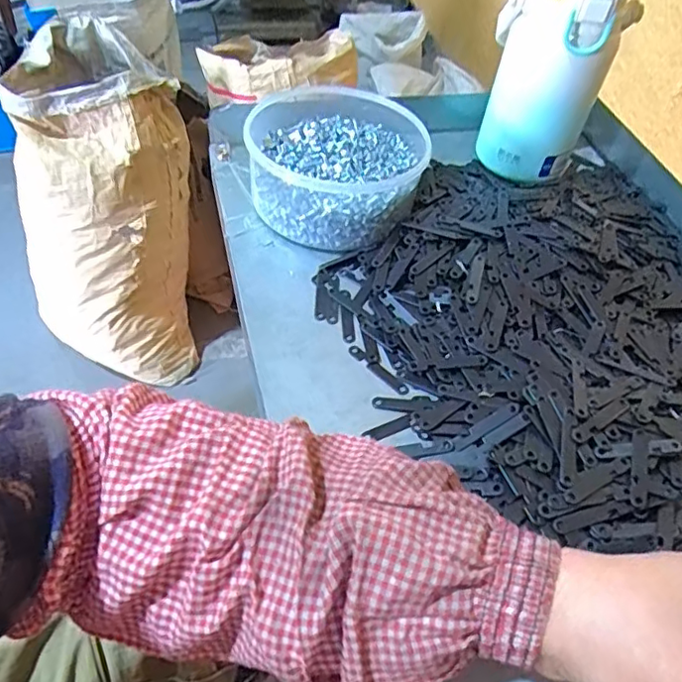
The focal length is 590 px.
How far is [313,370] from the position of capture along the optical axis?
0.402 meters

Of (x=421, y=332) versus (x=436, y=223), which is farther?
(x=436, y=223)

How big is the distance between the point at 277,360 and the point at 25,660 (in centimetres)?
27.0

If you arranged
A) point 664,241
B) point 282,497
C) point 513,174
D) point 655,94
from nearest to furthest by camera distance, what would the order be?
point 282,497, point 664,241, point 513,174, point 655,94

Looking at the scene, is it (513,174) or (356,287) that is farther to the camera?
(513,174)

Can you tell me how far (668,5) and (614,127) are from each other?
110.0cm

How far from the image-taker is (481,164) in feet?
1.924

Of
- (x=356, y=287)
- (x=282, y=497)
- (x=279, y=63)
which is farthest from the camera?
(x=279, y=63)

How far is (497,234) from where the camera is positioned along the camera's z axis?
486 millimetres

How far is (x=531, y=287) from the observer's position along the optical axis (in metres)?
0.449

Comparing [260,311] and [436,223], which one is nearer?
[260,311]

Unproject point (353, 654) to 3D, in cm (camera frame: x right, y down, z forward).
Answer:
(0.5, 12.6, 23.8)

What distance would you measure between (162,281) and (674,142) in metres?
1.265

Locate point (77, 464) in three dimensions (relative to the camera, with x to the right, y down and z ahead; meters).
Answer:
(-0.118, 0.055, 0.265)

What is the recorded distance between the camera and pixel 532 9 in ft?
1.588

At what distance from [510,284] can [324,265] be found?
0.144 metres

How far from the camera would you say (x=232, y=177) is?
1.775 ft

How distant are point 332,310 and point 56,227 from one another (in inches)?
35.50

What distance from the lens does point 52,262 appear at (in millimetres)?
1215

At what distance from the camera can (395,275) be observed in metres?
0.457

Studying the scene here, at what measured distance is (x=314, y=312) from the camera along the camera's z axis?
43.6cm

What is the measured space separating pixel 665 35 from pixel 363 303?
56.02 inches

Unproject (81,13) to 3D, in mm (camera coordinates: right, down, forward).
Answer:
(-552, -698, 1258)
